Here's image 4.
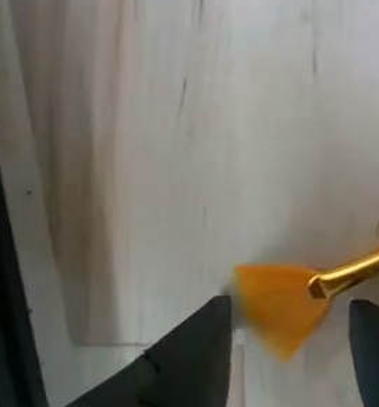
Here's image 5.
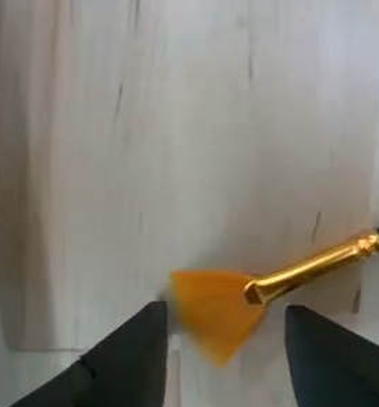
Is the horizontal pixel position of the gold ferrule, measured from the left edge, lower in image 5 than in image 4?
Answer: yes
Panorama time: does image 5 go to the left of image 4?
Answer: no
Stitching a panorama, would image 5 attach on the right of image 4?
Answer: yes
